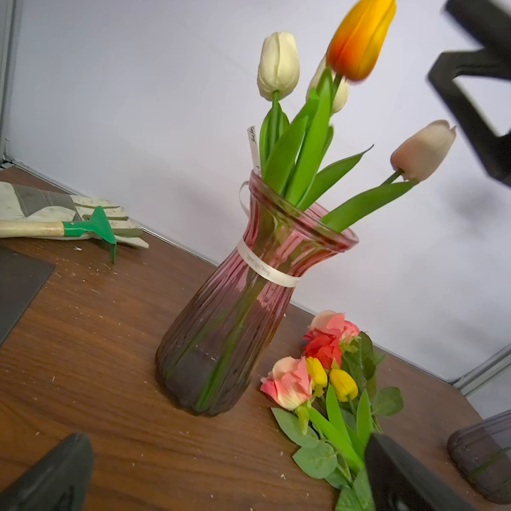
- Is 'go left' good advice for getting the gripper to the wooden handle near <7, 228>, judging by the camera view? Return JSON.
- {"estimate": "yes"}
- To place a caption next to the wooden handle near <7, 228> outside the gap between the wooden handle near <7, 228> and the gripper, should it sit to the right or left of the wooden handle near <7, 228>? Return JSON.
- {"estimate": "left"}
